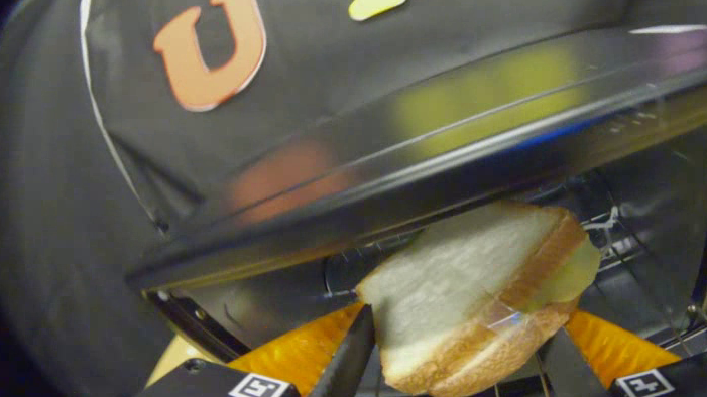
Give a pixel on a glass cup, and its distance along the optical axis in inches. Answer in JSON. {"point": null, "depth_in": null}
